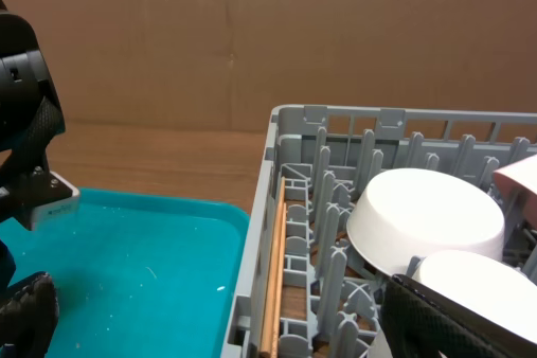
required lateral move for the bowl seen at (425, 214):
right
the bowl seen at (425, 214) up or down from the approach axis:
down
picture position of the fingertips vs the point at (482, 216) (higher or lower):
lower
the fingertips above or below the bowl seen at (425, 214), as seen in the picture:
below
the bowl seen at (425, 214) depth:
10.1 inches
